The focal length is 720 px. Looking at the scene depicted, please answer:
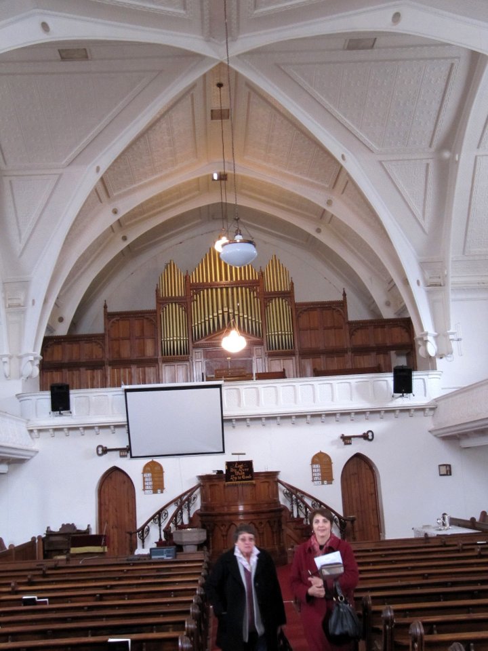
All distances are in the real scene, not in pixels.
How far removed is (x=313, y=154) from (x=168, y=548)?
455 inches

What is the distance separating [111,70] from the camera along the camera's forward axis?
49.0 feet

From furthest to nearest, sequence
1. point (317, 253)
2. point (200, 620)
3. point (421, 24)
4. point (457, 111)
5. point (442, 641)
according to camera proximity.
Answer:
point (317, 253) → point (457, 111) → point (421, 24) → point (200, 620) → point (442, 641)

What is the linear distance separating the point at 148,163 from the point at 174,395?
6.40 m

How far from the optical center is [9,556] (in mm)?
14055

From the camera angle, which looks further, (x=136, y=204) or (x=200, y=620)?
(x=136, y=204)

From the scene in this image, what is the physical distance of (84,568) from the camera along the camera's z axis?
387 inches

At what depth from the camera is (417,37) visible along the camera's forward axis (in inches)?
555

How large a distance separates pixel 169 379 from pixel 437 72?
10.5 meters

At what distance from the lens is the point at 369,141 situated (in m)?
16.5

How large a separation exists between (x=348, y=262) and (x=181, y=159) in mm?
5899

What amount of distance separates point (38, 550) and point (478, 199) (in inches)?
511

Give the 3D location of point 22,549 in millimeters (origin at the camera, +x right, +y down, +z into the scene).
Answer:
(-4602, 4644, 14992)

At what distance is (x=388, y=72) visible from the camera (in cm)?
1495

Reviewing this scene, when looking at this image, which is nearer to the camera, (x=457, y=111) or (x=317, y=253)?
(x=457, y=111)

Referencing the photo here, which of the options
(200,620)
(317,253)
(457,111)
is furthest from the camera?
(317,253)

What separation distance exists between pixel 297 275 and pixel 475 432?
895cm

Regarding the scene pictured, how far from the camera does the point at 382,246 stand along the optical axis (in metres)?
19.3

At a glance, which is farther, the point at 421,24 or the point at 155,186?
the point at 155,186

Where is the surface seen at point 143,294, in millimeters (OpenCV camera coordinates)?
(-3206, -982, 23031)

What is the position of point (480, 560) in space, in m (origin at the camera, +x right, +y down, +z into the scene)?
(2.62, 2.61, 8.03)

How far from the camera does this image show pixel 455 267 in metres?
18.9

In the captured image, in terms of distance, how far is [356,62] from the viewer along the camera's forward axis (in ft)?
48.6
